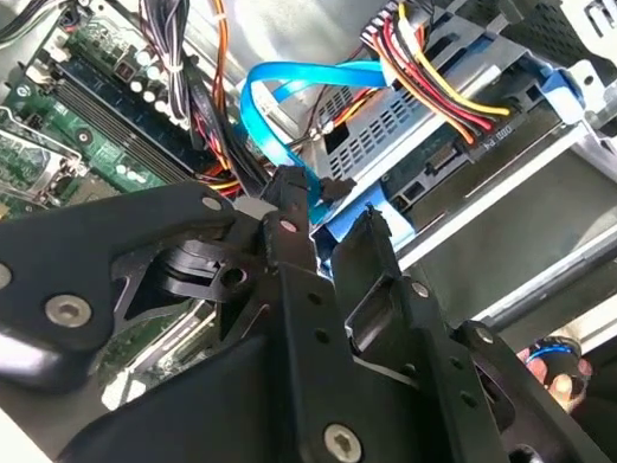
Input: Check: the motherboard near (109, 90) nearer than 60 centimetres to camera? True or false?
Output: True
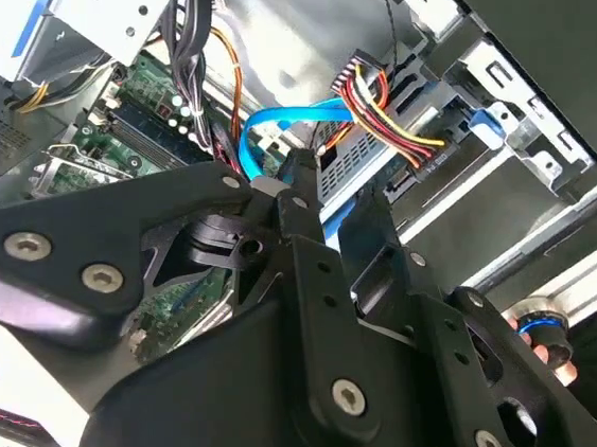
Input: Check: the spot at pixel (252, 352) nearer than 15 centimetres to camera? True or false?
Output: True
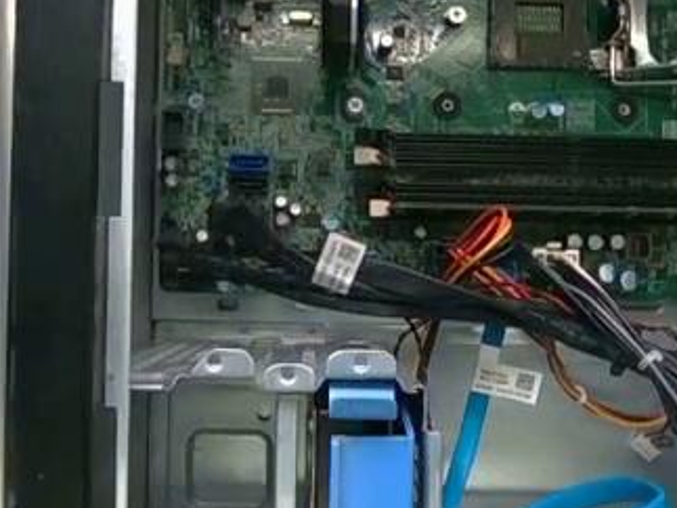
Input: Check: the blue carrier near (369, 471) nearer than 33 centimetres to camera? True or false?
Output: True
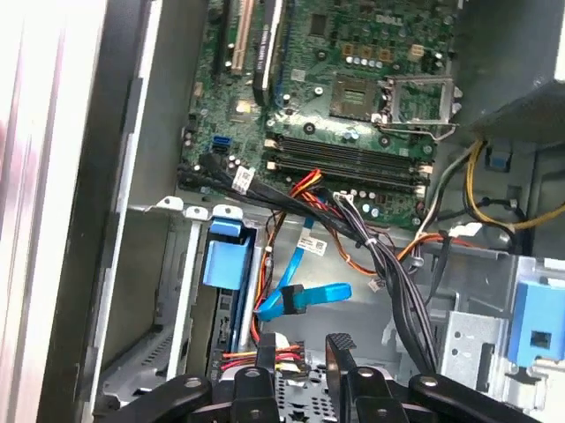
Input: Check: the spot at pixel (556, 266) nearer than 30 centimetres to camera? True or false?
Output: True
